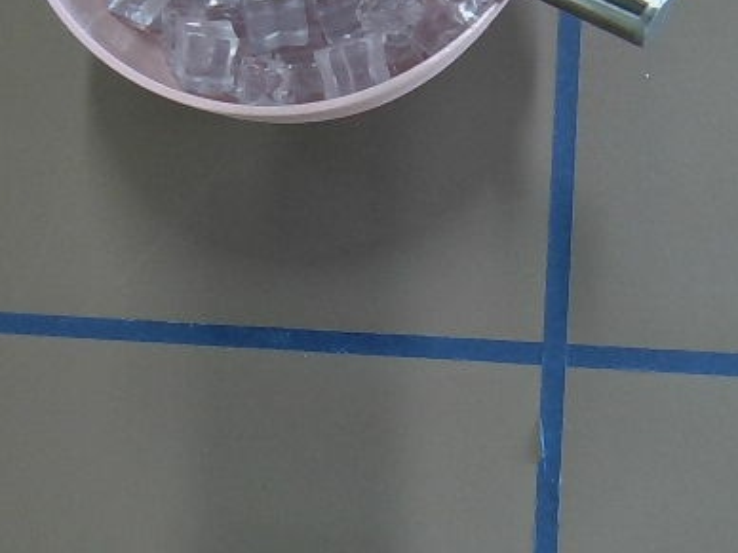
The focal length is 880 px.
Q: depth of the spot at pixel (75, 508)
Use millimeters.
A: 397 millimeters
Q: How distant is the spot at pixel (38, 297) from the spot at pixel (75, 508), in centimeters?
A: 9.8 centimeters
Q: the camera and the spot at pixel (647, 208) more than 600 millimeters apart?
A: No
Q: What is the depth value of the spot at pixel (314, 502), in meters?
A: 0.388 meters
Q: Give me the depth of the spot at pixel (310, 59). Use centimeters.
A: 34.9 centimeters
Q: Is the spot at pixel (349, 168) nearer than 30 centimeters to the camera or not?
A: No
